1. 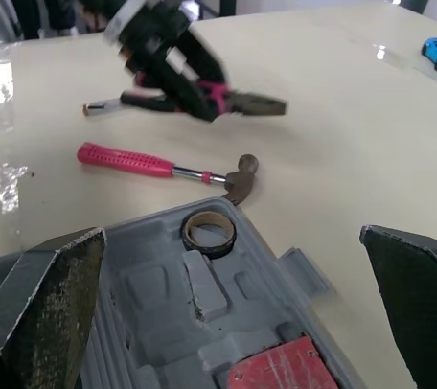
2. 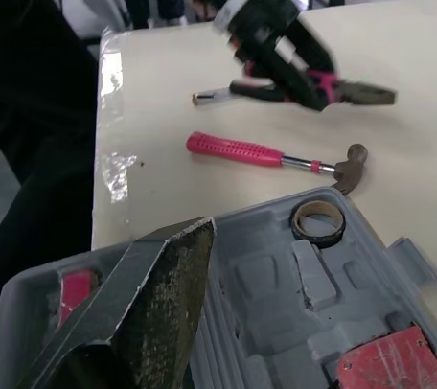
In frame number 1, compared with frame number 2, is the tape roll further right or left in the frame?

left

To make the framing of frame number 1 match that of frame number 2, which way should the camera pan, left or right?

left

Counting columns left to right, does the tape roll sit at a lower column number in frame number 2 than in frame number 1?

no

